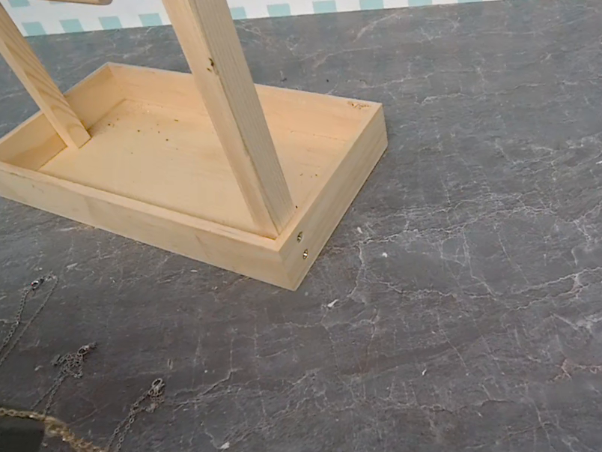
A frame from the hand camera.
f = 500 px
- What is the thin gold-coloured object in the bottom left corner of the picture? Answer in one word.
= Chain
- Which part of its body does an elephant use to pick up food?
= Its trunk
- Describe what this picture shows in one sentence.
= A pale wooden stand with a shallow tray base sits on a dark grey marbled surface, with some thin metal chains lying at the lower left.
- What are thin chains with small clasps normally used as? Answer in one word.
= Jewelry
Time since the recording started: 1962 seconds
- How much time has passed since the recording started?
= 1962 seconds have passed since the recording started.
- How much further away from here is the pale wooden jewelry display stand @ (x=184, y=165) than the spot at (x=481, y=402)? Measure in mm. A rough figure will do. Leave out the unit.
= 210
